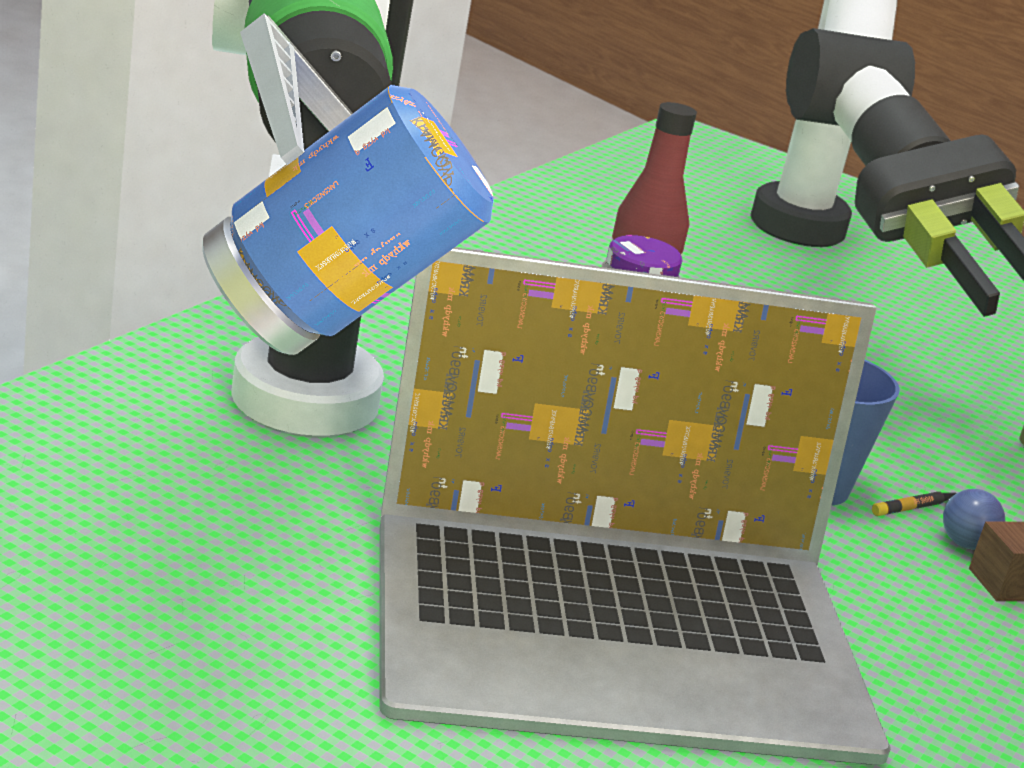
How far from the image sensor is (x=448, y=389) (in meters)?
1.144

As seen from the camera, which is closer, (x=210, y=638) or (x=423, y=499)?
(x=210, y=638)

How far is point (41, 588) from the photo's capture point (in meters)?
1.047

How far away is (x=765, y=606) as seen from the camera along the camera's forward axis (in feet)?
3.768

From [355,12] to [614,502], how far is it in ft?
1.484

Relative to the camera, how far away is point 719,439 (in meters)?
1.174

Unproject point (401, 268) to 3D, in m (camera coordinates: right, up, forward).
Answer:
(-0.045, 0.047, 0.698)

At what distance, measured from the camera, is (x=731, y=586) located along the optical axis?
3.813 feet

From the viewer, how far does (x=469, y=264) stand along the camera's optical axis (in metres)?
1.120

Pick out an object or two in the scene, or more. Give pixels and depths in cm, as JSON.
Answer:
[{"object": "laptop", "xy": [621, 510], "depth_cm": 118.3}, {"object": "pen", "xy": [910, 503], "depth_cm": 132.0}]

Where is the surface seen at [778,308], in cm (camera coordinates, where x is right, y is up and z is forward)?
(17.8, 5.1, 114.9)

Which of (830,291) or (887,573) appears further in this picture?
(830,291)

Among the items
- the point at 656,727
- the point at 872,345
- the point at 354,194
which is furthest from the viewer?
the point at 872,345

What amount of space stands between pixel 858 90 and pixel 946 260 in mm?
195

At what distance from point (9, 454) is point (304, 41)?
0.490m

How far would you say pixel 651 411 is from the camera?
1.163m

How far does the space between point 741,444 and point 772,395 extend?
0.131ft

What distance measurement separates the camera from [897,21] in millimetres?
3954
